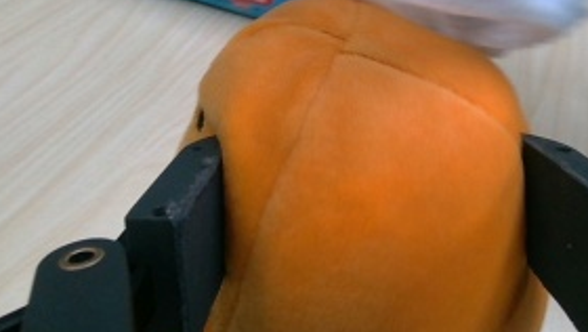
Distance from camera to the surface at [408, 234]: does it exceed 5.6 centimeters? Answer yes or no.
Yes.
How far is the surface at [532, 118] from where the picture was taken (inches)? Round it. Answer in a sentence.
The depth of the surface at [532, 118] is 11 inches.
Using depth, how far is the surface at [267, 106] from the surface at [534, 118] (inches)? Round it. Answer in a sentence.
In the real scene, the surface at [267, 106] and the surface at [534, 118] are separated by 10 inches, point to point.
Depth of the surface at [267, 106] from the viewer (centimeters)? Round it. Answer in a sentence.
The depth of the surface at [267, 106] is 8 centimeters.
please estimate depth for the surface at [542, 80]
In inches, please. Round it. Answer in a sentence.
The estimated depth of the surface at [542, 80] from the camera is 12 inches.
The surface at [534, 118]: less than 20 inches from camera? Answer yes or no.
Yes.
